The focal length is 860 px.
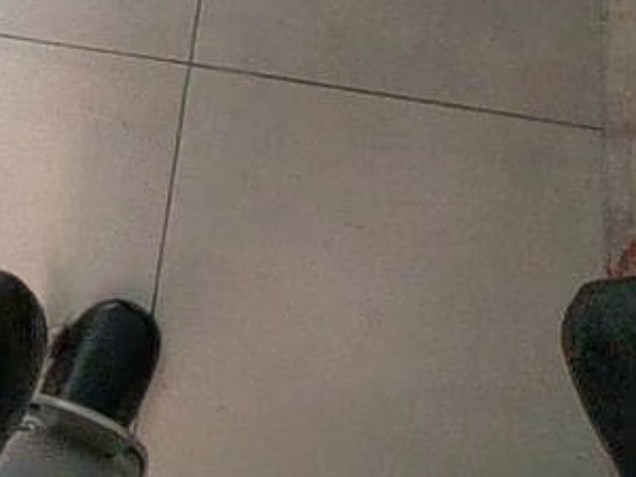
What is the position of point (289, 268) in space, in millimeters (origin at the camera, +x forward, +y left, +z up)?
(648, 22, -23)

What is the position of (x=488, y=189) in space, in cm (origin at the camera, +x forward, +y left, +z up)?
(66.7, -12.8, 3.7)

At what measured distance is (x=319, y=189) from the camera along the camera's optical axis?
25.58 inches

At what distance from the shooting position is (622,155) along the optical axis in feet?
2.234

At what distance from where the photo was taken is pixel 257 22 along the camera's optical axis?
0.641 metres

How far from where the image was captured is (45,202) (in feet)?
2.049

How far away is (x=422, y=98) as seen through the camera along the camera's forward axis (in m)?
0.658

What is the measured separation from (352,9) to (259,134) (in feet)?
0.387

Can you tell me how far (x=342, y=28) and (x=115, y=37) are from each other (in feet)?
0.557

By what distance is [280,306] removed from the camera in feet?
2.124

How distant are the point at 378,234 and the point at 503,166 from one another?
109 millimetres

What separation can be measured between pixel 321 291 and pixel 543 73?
23.8cm

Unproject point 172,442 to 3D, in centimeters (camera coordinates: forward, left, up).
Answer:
(64.0, 10.9, -15.2)

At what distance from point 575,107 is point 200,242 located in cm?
30.4

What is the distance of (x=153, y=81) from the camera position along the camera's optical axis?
2.077 ft

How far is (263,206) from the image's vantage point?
0.645m

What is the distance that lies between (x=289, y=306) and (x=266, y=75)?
174 mm

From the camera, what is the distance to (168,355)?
0.638 metres
